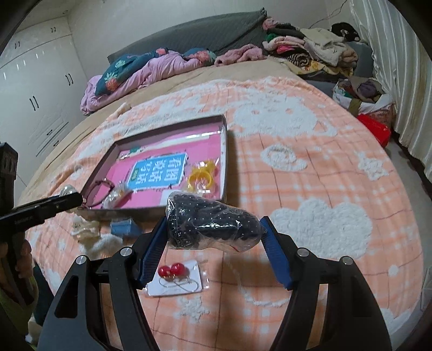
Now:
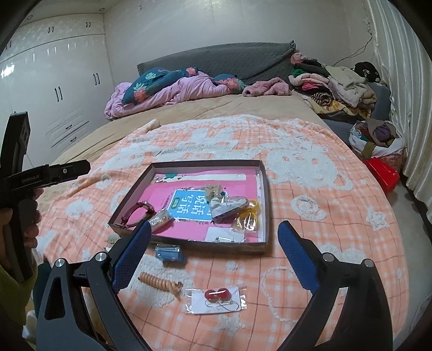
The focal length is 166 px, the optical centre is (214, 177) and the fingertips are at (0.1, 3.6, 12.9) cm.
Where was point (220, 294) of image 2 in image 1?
[173, 271]
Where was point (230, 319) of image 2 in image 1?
[191, 302]
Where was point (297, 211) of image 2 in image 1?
[268, 162]
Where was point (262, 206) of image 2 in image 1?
[224, 161]
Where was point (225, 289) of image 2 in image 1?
[180, 265]
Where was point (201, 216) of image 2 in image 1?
[159, 182]
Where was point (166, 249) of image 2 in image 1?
[119, 224]
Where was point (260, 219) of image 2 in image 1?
[221, 177]
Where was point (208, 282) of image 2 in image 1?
[165, 256]
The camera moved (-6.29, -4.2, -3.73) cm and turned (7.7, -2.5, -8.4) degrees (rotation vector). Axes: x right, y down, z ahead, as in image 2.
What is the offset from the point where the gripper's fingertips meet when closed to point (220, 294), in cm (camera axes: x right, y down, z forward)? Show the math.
In image 1: (173, 271)
Lens distortion: too large to triangulate
Depth ≈ 18.4 cm
Right of the camera ≈ 0.8 cm
Down from the camera ≈ 15.9 cm
Offset = (right, down, depth) - fingertips = (0.8, 15.9, 18.4) - (0.1, 3.6, 12.9) = (0.7, 12.3, 5.5) cm
Between the fingers? no
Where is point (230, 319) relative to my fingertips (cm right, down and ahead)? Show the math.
In image 1: (191, 302)
Lens distortion: too large to triangulate
Depth ≈ 16.2 cm
Right of the camera ≈ 2.2 cm
Down from the camera ≈ 19.2 cm
Offset = (right, down, depth) - fingertips = (2.2, 19.2, 16.2) - (0.1, 3.6, 12.9) = (2.1, 15.6, 3.3) cm
Between the fingers? no
